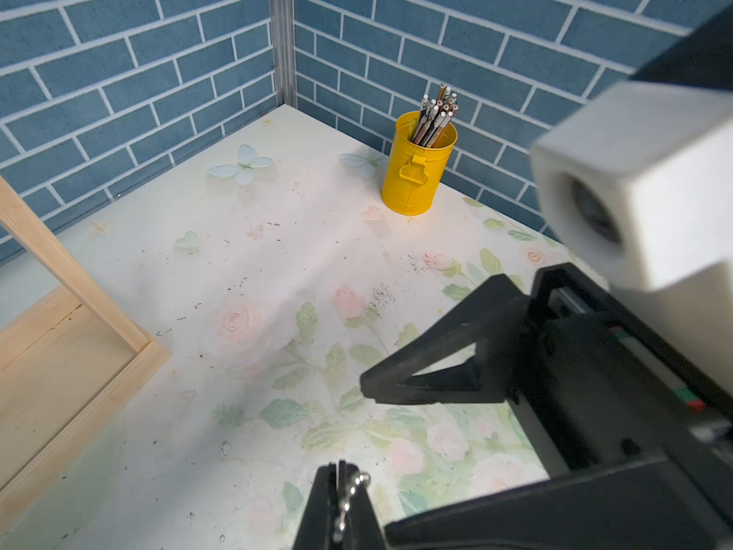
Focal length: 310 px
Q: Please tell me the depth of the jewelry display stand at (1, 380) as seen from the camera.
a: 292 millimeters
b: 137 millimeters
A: a
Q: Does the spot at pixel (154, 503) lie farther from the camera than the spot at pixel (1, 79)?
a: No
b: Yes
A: a
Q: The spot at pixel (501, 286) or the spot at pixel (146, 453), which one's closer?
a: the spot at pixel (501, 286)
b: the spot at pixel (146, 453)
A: a
